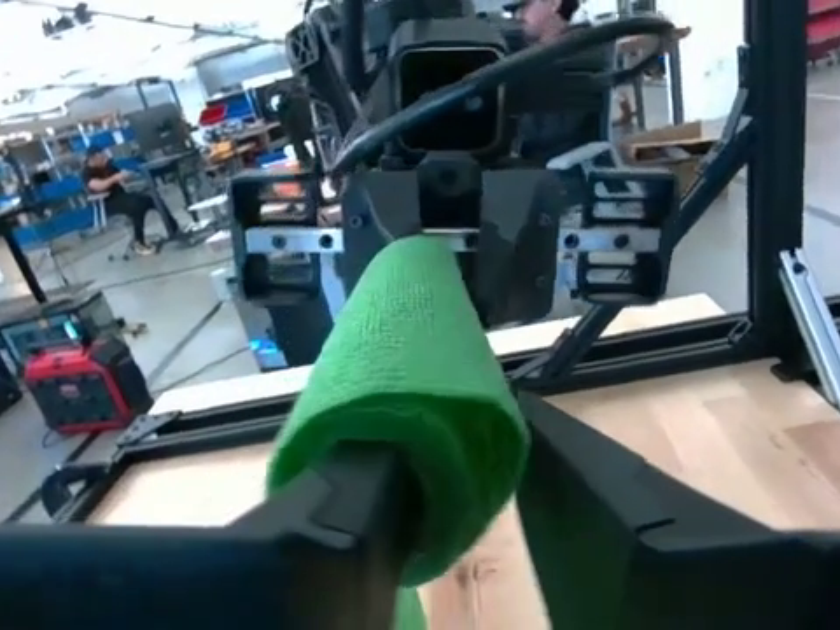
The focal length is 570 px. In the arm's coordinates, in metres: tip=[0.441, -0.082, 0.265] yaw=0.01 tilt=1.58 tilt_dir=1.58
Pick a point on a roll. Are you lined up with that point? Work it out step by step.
Roll: at (406, 378)
Spot straight below the gripper: (462, 418)
Error right in the picture ≈ -0.006 m
Error up in the picture ≈ -0.019 m (as if seen from straight overhead; perspective puts the point's pixel above the landing spot)
Picture right, in the arm's axes = (cos(yaw), sin(yaw)) = (cos(0.01), sin(0.01)) = (1.000, 0.010)
Picture up, in the arm's axes = (-sin(yaw), cos(yaw)) = (-0.010, 1.000)
Move = error right × picture right + error up × picture up = -0.006 × (1.000, 0.010) + (-0.019) × (-0.010, 1.000) = (-0.006, -0.019) m
New position = tip + move = (0.441, -0.082) + (-0.006, -0.019) = (0.435, -0.101) m
Distance to move = √((-0.006)² + (-0.019)²) = 0.01992 m
Lined up (within 0.02 m)? 0.01992 < 0.02, so yes
